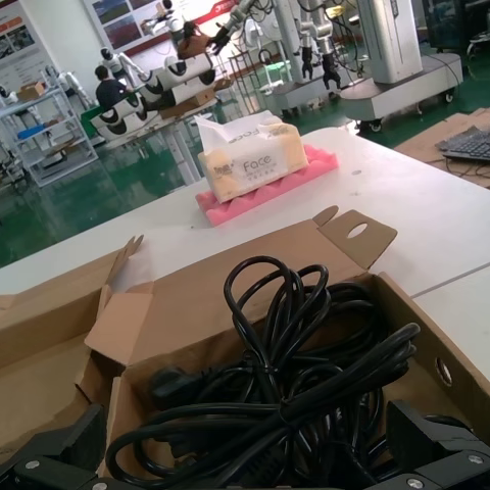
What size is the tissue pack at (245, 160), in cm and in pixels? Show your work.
Physical size ~ 16.0 cm
Opposite edges: (206, 178), (299, 136)
Size in pixels = sqrt((299 - 206)**2 + (178 - 136)**2) = 102 px
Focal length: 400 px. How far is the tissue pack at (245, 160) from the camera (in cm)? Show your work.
Distance = focal length * physical size / size in pixels = 400 * 16.0 / 102 = 62.7 cm
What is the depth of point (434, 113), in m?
2.577
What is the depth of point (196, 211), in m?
0.738
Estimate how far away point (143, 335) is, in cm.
40.4
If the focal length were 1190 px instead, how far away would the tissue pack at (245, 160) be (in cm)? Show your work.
Distance = focal length * physical size / size in pixels = 1190 * 16.0 / 102 = 186.7 cm
